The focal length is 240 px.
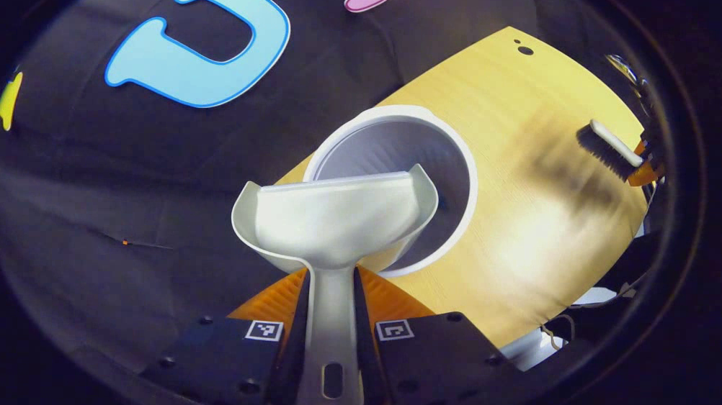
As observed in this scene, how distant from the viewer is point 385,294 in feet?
0.354

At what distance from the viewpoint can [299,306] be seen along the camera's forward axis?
0.312 ft

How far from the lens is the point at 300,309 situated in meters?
0.093

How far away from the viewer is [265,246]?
15.9cm

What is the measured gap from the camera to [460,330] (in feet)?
0.229

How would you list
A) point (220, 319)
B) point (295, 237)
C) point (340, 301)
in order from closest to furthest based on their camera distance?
point (220, 319), point (340, 301), point (295, 237)

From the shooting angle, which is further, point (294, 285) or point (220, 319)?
point (294, 285)

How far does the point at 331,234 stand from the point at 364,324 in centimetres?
8.9

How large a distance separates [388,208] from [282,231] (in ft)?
0.268

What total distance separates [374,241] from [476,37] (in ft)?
2.240

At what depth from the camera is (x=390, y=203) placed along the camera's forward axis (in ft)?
0.561

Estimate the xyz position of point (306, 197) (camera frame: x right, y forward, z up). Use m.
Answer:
(-0.042, 0.174, 0.004)

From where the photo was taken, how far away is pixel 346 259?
0.154m

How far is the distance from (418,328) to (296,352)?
47 mm

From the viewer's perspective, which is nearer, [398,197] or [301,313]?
[301,313]

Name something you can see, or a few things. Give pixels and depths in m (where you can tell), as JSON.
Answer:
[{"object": "dustpan", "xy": [336, 217], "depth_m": 0.168}, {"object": "white garbage bin", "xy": [455, 163]}]

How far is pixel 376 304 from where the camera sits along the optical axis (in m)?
0.099

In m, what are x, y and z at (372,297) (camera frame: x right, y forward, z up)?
(0.007, 0.105, -0.053)
